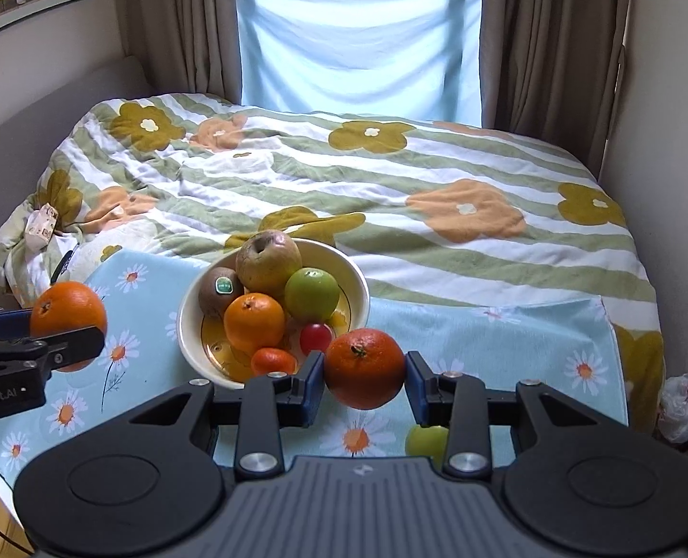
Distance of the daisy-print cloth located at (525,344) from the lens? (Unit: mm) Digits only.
331
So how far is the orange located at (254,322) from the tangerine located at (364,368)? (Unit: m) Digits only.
0.207
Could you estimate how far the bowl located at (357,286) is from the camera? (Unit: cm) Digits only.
36.3
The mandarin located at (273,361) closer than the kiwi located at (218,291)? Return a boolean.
True
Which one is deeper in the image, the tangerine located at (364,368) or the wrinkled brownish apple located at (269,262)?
wrinkled brownish apple
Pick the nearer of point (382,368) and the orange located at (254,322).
point (382,368)
